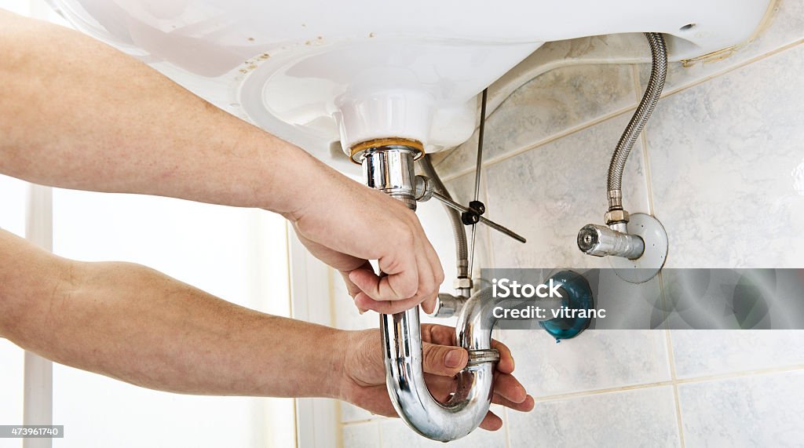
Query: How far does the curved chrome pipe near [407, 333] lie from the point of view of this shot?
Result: About 928 millimetres.
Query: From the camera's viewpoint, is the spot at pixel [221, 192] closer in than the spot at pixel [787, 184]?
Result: Yes.
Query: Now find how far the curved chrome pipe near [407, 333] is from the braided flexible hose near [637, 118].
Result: My estimate is 272 millimetres.
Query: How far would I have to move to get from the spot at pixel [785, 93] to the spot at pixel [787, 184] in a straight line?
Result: About 75 millimetres.
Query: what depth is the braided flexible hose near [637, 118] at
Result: It's about 975 millimetres away.
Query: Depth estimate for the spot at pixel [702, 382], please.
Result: Roughly 962 millimetres from the viewpoint.
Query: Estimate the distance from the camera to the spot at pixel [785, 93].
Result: Roughly 926 millimetres from the viewpoint.
